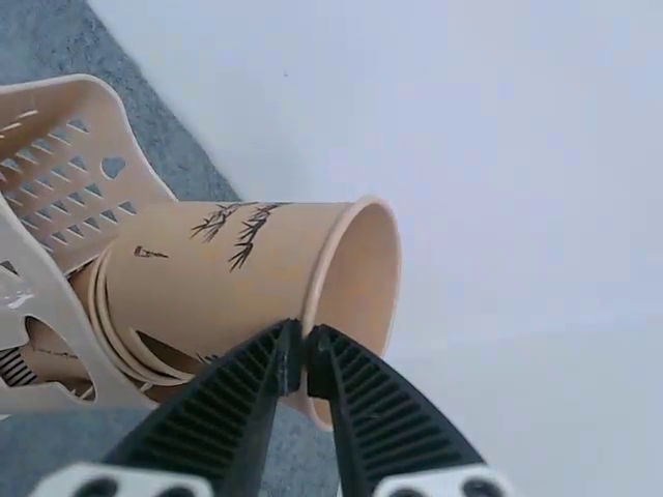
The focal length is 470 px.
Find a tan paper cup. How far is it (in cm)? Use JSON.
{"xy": [203, 274], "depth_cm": 15.3}
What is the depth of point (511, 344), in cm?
61.7
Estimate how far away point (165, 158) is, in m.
0.461
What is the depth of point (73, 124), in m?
0.235
